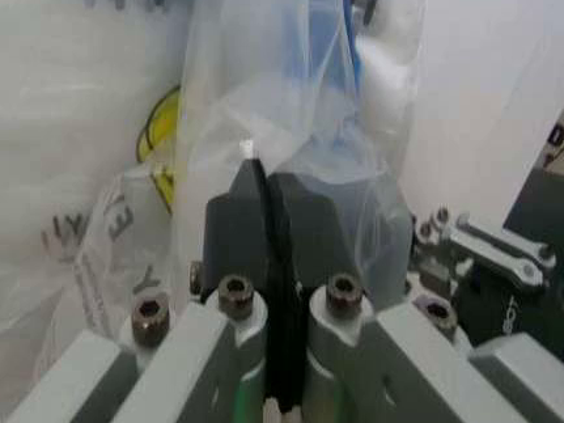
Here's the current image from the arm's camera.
**Question:** how far away is the bag at [72, 130] from the camera in this shot
Report lengths in centimetres. Format: JSON
**Answer:** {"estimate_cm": 24.3}

**Question:** How much larger is the depth of point [258, 135] than that of point [412, 410], in centimetres? Format: JSON
**Answer:** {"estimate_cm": 7.6}

**Question:** Is point [257, 207] in excess of 6 cm from the lens? Format: JSON
**Answer:** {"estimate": true}

